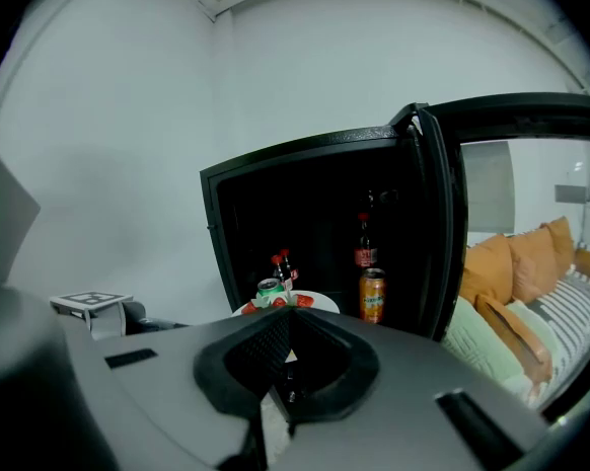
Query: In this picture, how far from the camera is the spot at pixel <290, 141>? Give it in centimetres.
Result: Approx. 20.4 centimetres
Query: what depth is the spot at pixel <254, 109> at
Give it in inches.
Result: Approx. 23.2 inches
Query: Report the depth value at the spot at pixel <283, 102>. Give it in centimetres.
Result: Approx. 55.4 centimetres
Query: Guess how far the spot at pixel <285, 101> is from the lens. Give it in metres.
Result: Approx. 0.551 metres
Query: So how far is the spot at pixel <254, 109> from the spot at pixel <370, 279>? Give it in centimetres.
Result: Approx. 82.0 centimetres
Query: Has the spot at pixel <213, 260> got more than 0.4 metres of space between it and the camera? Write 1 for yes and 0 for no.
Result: 1
